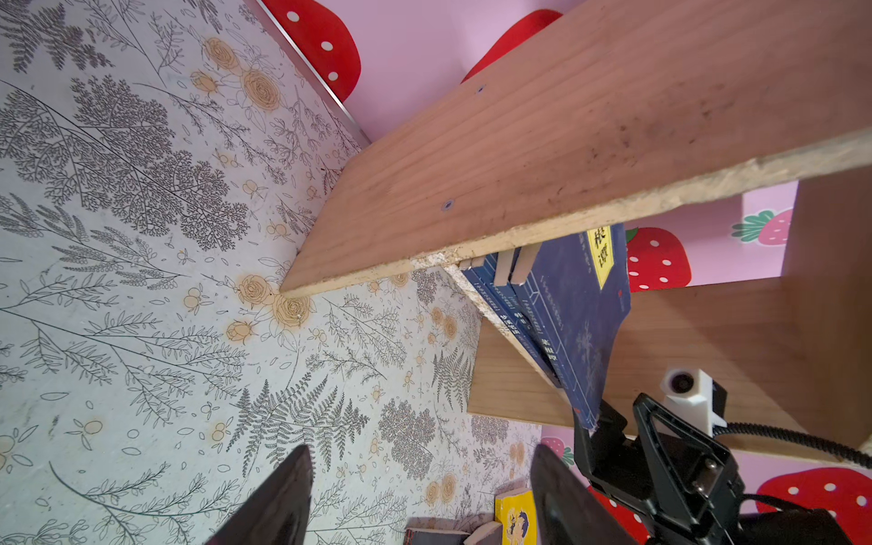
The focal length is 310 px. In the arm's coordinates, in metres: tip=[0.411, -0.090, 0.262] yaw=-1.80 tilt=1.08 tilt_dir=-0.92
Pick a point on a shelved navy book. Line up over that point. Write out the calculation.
Shelved navy book: pixel (573, 294)
Going straight down, the gripper lands at: (190, 407)
Offset right in the image ≈ 0.161 m
Offset up in the image ≈ 0.078 m
Image right, in the arm's axes = (cos(yaw), sin(yaw)) = (cos(-1.80), sin(-1.80)) = (-0.227, -0.974)
Image up, in the arm's axes = (-sin(yaw), cos(yaw)) = (0.974, -0.227)
Move = offset right × image right + offset up × image up = 0.161 × (-0.227, -0.974) + 0.078 × (0.974, -0.227) = (0.039, -0.175) m
Target = tip + move = (0.411, -0.090) + (0.039, -0.175) = (0.450, -0.265) m
Length of the move = √(0.039² + (-0.175)²) = 0.179 m
Lined up before moving (within 0.02 m)? 0.179 ≥ 0.02, so no
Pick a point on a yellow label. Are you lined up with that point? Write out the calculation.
Yellow label: pixel (601, 245)
Going straight down, the gripper lands at: (190, 407)
Offset right in the image ≈ 0.213 m
Offset up in the image ≈ 0.127 m
Image right, in the arm's axes = (cos(yaw), sin(yaw)) = (cos(-1.80), sin(-1.80)) = (-0.227, -0.974)
Image up, in the arm's axes = (-sin(yaw), cos(yaw)) = (0.974, -0.227)
Move = offset right × image right + offset up × image up = 0.213 × (-0.227, -0.974) + 0.127 × (0.974, -0.227) = (0.075, -0.236) m
Target = tip + move = (0.411, -0.090) + (0.075, -0.236) = (0.486, -0.326) m
Length of the move = √(0.075² + (-0.236)²) = 0.248 m
Lined up (within 0.02 m)? 0.248 ≥ 0.02, so no
